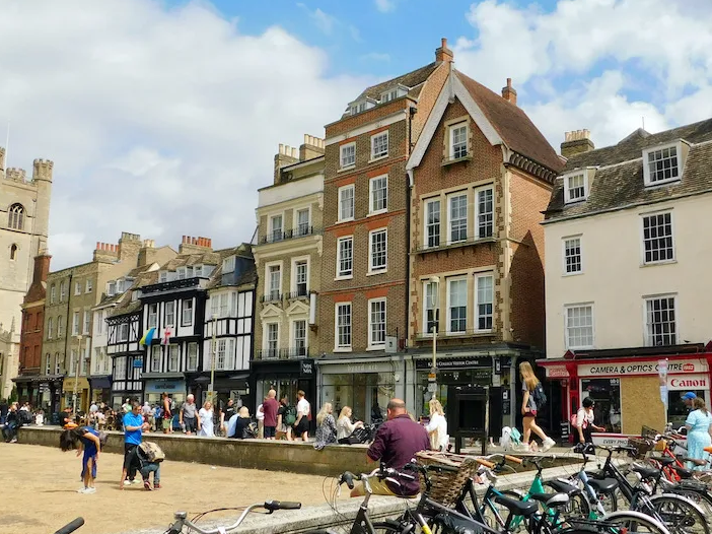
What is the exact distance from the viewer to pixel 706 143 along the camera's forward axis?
26432 millimetres

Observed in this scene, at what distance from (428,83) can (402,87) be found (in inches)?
56.2

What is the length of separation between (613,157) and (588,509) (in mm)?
24995

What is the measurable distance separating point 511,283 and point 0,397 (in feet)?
216

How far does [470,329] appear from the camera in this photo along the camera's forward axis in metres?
30.8

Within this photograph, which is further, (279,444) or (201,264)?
(201,264)

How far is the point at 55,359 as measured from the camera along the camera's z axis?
62.1m

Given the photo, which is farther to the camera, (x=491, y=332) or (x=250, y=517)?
(x=491, y=332)

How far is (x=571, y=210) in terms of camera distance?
28936 mm

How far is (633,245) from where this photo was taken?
26.7 meters

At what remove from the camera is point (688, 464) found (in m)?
9.94

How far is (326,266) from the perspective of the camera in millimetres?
37667

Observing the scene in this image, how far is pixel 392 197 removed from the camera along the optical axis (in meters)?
35.1

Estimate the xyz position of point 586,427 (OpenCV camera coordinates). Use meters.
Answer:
(7.22, 5.03, 23.49)

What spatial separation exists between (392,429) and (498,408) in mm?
22115

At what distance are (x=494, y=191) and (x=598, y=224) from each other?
478cm

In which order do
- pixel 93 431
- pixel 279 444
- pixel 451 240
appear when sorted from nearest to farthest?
pixel 93 431 → pixel 279 444 → pixel 451 240

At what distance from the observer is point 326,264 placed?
3776 centimetres

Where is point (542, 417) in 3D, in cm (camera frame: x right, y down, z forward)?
(703, 569, 2842)

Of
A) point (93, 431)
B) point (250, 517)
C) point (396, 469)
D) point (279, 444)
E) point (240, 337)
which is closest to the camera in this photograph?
point (250, 517)

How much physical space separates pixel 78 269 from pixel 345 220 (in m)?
33.3

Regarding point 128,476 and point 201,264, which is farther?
point 201,264

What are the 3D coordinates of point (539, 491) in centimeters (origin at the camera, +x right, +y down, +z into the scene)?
(174, 213, 712)
